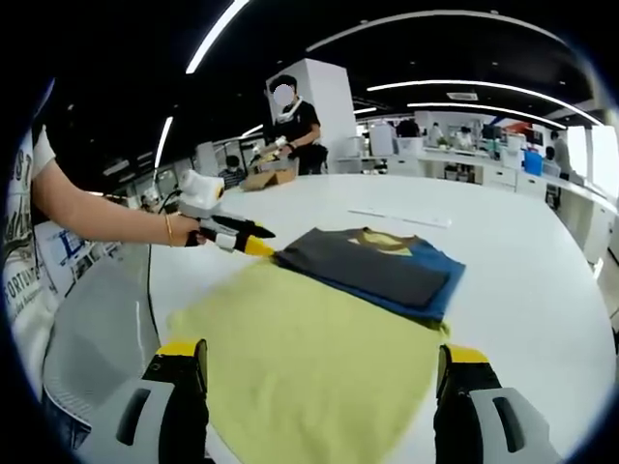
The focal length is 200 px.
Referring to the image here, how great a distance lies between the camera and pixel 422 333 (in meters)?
0.20

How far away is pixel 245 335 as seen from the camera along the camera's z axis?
243mm

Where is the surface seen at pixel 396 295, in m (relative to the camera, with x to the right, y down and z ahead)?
(0.104, 0.062, 0.262)

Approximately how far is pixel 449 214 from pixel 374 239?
0.889 feet

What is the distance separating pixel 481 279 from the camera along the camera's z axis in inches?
9.83

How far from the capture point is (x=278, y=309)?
28.2cm

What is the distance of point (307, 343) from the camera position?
223mm

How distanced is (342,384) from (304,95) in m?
3.20

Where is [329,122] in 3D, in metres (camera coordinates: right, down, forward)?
(0.137, -1.854, 2.562)

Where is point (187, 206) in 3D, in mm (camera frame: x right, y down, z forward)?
(-212, -70, 273)

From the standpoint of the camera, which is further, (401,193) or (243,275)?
(401,193)

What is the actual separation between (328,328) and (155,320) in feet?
1.07

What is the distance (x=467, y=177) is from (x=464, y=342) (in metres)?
4.87

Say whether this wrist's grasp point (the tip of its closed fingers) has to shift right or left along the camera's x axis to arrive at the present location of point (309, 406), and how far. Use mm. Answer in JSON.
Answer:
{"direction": "left", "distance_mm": 21}

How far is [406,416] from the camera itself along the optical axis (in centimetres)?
12.4

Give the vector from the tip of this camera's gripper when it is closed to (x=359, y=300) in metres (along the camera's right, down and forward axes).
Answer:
(0.043, 0.014, 0.147)

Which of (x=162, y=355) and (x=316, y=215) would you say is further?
(x=316, y=215)

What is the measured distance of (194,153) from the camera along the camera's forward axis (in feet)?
14.31

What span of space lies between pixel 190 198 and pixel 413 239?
1.351 feet

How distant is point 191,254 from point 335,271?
0.45 metres

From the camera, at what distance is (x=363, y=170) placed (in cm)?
292.8

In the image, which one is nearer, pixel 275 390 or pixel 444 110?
pixel 275 390

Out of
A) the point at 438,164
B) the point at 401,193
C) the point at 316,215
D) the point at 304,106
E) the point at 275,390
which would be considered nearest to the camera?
the point at 275,390

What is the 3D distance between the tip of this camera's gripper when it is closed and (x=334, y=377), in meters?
0.09

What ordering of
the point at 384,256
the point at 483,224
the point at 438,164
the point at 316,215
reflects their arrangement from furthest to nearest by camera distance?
the point at 438,164 → the point at 316,215 → the point at 483,224 → the point at 384,256

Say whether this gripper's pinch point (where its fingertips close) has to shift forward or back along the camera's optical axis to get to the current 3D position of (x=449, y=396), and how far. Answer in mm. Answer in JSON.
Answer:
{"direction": "back", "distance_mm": 72}

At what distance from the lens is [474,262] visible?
0.29 meters
